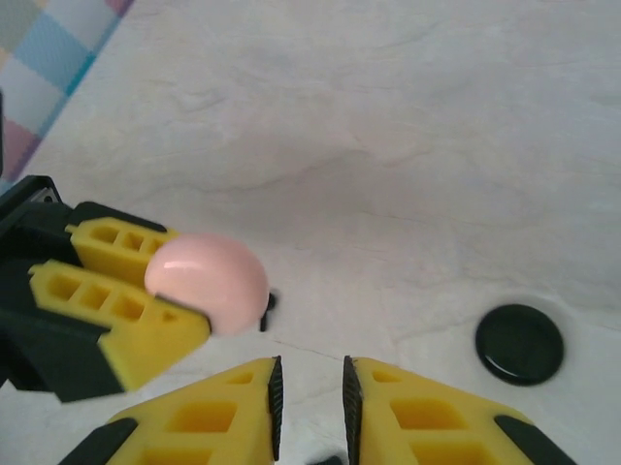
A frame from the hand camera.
What's the distance to the point at (354,300) from the camera position?
29.8 centimeters.
depth check: the point at (563,312) vs the point at (270,279), which is farther
The point at (270,279).
Depth reading at the point at (408,416)?
6.9 centimeters.
closer one? the point at (507,370) / the point at (596,164)
The point at (507,370).
Work out how far the point at (386,361) is from the camera's viewpoint.
27.2 centimeters.
